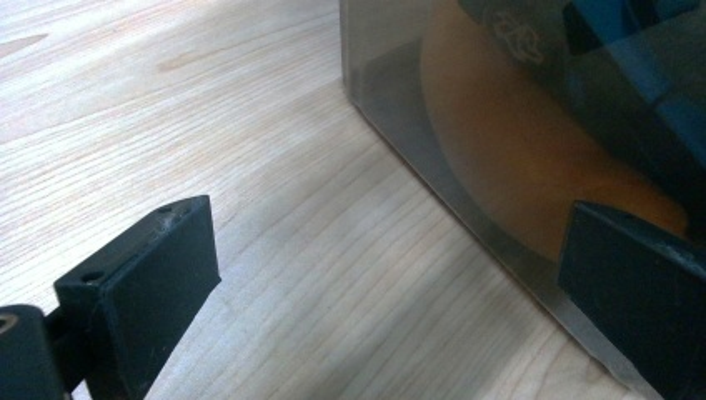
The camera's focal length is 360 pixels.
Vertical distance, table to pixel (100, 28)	0 millimeters
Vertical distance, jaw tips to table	35 millimeters
